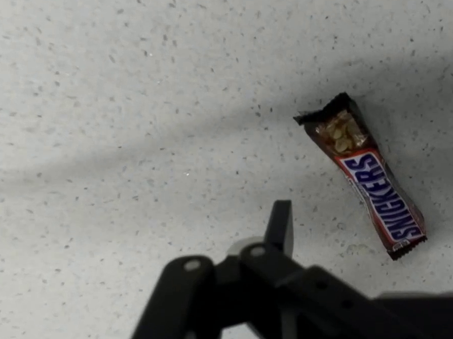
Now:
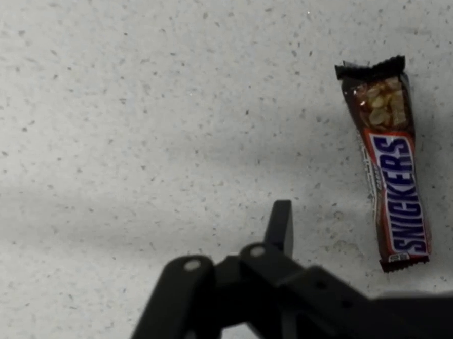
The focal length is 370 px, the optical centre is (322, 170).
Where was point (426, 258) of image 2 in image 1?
[424, 237]
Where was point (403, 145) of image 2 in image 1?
[370, 159]
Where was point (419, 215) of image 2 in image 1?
[404, 208]
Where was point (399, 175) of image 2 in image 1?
[375, 183]
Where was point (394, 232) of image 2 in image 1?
[389, 227]
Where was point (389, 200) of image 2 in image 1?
[376, 204]
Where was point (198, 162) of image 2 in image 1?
[213, 224]
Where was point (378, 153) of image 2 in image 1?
[352, 171]
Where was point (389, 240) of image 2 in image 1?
[388, 234]
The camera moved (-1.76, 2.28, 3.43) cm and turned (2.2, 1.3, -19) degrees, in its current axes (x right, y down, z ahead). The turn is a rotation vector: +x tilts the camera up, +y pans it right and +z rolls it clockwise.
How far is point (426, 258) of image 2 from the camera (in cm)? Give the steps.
In image 1: (424, 237)
Lens distortion: small
Without the rotation = (424, 237) rotated by (-2.2, -1.3, 19) degrees = (386, 280)
Shift in x = 386 − 426 = -40 px
Pixels from centre = 386 − 322 = 64 px
Depth = (focal length × move right − pixels from centre × move ahead) ÷ shift = (370 × (-1.76) − 64 × 3.43) ÷ (-40) = (-651.2 − 219.52) ÷ (-40) = -870.72 ÷ (-40) = 21.8 cm
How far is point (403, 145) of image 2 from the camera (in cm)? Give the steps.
In image 1: (370, 159)
Lens distortion: small
Without the rotation = (370, 159) rotated by (-2.2, -1.3, 19) degrees = (360, 188)
Shift in x = 360 − 403 = -43 px
Pixels from centre = 360 − 322 = 38 px
Depth = (focal length × move right − pixels from centre × move ahead) ÷ shift = (370 × (-1.76) − 38 × 3.43) ÷ (-43) = (-651.2 − 130.34) ÷ (-43) = -781.54 ÷ (-43) = 18.2 cm
